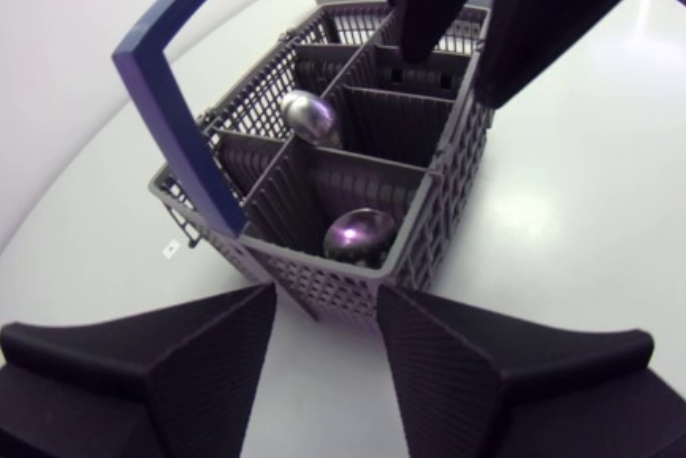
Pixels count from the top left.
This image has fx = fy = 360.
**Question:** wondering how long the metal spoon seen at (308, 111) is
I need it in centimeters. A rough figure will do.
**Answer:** Approx. 3 centimeters.

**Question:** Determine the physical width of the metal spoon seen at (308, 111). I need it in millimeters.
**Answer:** Approx. 23 millimeters.

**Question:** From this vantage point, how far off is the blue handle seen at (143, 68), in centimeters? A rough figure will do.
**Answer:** Approx. 9 centimeters.

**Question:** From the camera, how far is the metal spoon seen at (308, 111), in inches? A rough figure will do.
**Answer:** Approx. 7 inches.

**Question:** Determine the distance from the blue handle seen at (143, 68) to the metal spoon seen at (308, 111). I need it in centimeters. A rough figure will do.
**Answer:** Approx. 10 centimeters.

